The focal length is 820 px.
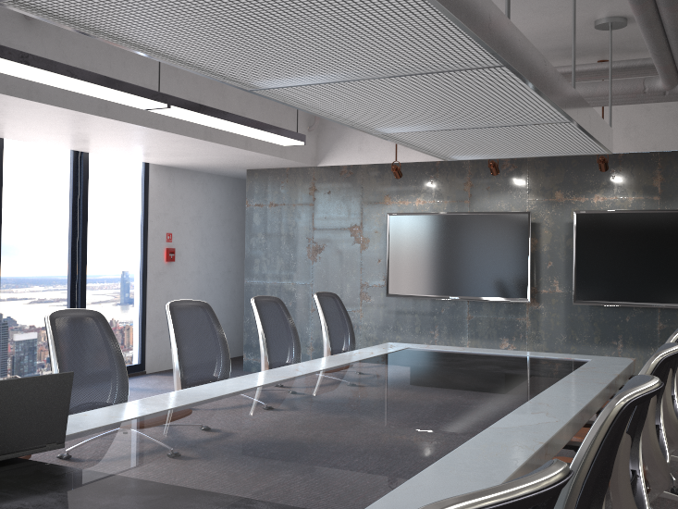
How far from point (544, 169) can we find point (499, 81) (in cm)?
489

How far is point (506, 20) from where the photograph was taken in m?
3.52

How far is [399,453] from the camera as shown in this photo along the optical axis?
2.96 m

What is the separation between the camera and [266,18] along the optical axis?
298cm

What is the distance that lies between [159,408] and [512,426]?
1.55m

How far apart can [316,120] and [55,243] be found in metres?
3.27

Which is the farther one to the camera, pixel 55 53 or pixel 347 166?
pixel 347 166

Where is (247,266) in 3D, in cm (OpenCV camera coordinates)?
(-115, 16, 1029)

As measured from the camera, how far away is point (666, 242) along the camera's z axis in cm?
809

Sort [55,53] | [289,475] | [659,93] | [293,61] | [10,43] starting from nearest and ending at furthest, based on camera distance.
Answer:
[289,475]
[293,61]
[10,43]
[55,53]
[659,93]

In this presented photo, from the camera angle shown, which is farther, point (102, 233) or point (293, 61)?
point (102, 233)

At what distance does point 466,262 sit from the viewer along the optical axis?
8.95m

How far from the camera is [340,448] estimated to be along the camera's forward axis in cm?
302

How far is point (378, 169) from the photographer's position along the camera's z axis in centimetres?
953

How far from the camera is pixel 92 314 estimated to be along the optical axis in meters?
4.20

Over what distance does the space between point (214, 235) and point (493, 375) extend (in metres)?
6.79

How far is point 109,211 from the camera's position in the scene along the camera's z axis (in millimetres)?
9333

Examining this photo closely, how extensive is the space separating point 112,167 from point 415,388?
6015 mm

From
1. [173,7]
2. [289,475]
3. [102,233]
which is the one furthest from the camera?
[102,233]

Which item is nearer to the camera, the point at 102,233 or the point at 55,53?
the point at 55,53

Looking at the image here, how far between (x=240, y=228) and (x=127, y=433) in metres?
8.69

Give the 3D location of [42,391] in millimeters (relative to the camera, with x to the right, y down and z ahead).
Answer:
(-1013, 466, 2774)

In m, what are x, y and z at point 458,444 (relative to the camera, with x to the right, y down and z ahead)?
(0.45, 0.71, 3.13)
